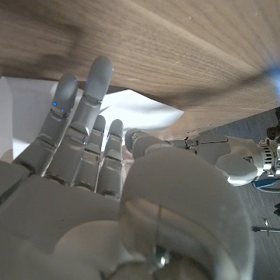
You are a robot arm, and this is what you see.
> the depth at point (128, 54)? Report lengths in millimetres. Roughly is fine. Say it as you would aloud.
One hundred forty-one millimetres.
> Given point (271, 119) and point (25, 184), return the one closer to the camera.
Point (25, 184).
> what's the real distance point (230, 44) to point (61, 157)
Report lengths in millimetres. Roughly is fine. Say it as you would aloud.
One hundred eighty millimetres.
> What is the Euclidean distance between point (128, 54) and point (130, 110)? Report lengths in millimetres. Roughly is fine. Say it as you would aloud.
Ninety-three millimetres.
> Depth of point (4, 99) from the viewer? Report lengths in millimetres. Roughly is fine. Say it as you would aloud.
One hundred twenty-three millimetres.
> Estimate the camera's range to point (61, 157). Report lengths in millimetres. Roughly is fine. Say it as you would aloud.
Ninety-four millimetres.
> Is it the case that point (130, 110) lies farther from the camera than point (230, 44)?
Yes.
